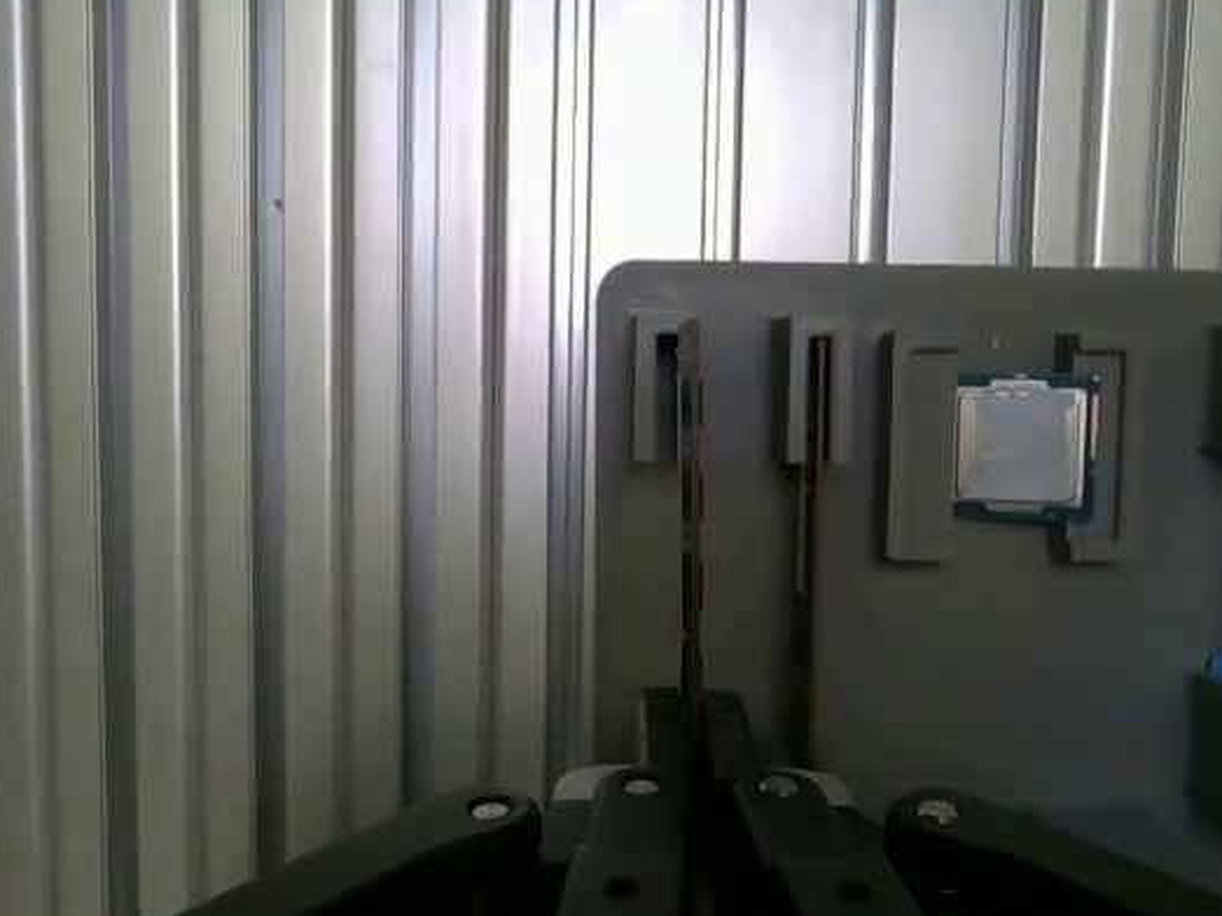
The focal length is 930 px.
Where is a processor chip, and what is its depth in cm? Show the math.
Position in the image: (1024, 428)
Opposite edges: (1023, 519), (1027, 374)
Size in the image = sqrt((1027 - 1023)**2 + (519 - 374)**2) = 145 px
Physical size ~ 3.6 cm
Distance from the camera = focal length * physical size / size in the image = 930 * 3.6 / 145 = 23.1 cm
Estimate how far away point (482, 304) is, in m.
0.239
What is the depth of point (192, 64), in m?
0.235
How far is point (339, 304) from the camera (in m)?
0.239
